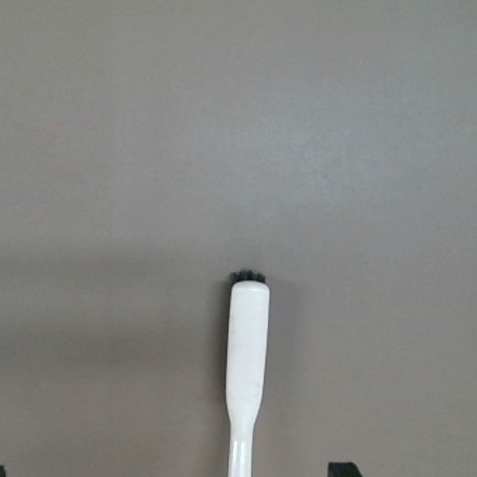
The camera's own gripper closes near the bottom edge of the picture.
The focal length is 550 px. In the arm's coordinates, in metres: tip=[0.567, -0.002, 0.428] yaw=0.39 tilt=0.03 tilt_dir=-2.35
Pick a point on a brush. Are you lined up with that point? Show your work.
Brush: pixel (247, 357)
Going straight down, the gripper lands at: (200, 281)
Error right in the image ≈ 0.047 m
Error up in the image ≈ -0.071 m
Image right, in the arm's axes = (cos(yaw), sin(yaw)) = (cos(0.39), sin(0.39)) = (0.925, 0.380)
Image up, in the arm's axes = (-sin(yaw), cos(yaw)) = (-0.380, 0.925)
Move = error right · image right + error up · image up = 0.047 · (0.925, 0.380) + (-0.071) · (-0.380, 0.925) = (0.070, -0.048) m
Target = tip + move = (0.567, -0.002) + (0.070, -0.048) = (0.637, -0.050) m
Distance to move = √(0.070² + (-0.048)²) = 0.085 m
Lined up (within 0.02 m)? 0.085 ≥ 0.02, so no
